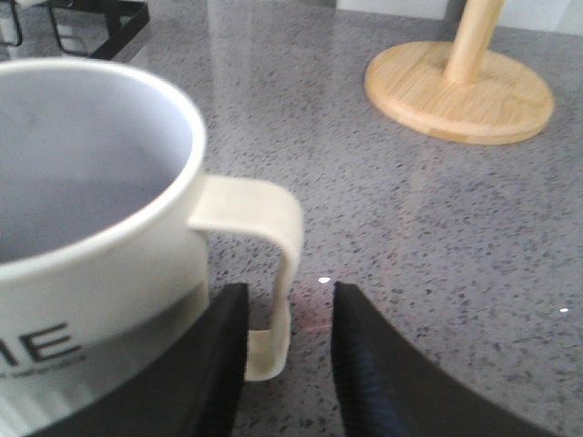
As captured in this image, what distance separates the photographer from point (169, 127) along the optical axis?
0.127m

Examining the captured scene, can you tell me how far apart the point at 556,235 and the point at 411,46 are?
203mm

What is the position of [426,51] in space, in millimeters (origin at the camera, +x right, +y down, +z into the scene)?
(111, -126, 363)

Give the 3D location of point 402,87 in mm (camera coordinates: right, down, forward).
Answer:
(80, -84, 316)

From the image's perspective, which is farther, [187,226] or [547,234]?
[547,234]

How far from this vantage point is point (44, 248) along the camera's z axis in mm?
157

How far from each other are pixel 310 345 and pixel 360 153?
0.445ft

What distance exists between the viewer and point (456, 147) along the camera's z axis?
0.285 metres

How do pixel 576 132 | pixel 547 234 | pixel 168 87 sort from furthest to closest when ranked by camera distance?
pixel 576 132 > pixel 547 234 > pixel 168 87

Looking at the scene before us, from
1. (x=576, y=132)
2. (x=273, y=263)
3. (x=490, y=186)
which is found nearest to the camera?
(x=273, y=263)

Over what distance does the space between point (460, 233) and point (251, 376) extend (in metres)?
0.129

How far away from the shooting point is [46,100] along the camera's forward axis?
0.133 metres

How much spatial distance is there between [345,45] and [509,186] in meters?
0.197

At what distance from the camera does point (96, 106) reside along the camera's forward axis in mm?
137

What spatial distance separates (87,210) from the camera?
0.509ft

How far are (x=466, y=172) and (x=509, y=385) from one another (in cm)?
13.2

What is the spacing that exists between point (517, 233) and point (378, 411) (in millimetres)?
193

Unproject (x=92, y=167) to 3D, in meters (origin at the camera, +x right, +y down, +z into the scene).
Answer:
(-0.064, -0.013, 0.147)

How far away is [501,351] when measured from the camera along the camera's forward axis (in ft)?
0.595

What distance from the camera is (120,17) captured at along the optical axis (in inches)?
14.73

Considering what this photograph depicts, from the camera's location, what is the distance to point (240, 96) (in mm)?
315

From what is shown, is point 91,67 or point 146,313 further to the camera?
point 91,67
